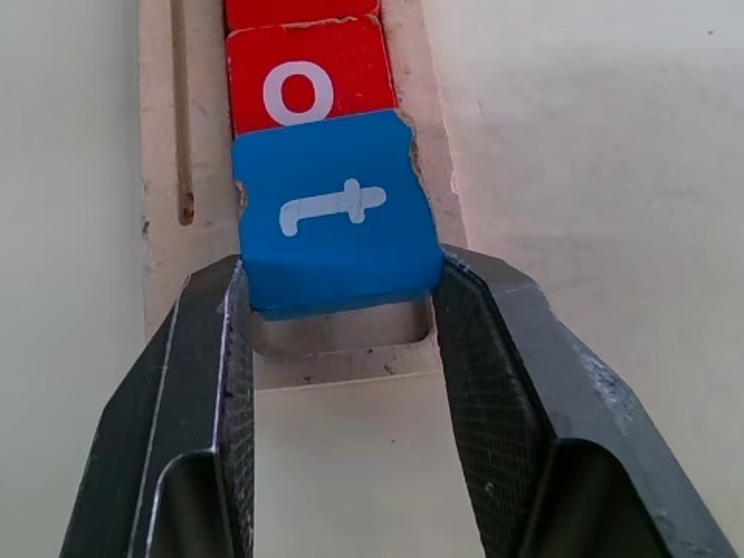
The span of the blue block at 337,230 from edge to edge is 3.0 centimeters.
